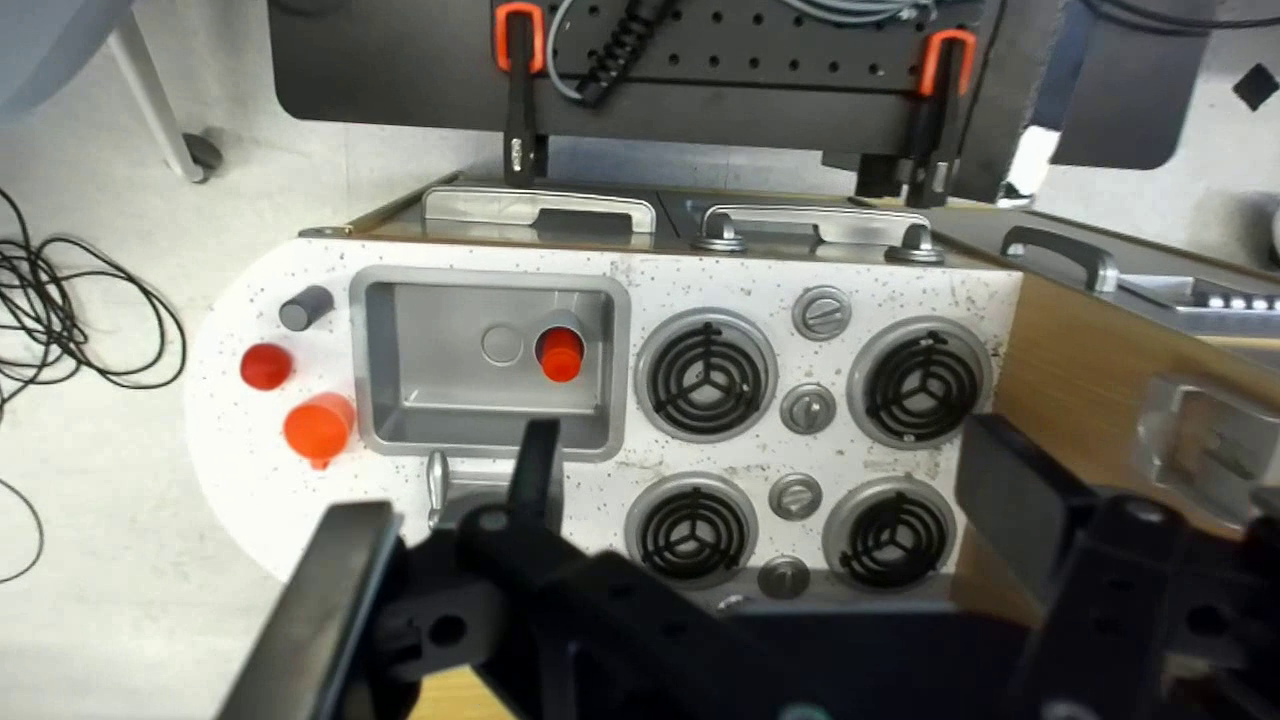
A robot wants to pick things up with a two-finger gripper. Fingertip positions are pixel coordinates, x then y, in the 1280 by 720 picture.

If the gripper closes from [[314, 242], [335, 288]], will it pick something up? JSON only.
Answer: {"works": false, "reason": "misses"}

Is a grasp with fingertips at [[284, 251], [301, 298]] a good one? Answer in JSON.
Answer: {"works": false, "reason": "finger_hits_object"}

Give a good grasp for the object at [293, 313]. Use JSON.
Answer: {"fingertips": [[292, 284], [326, 330]]}

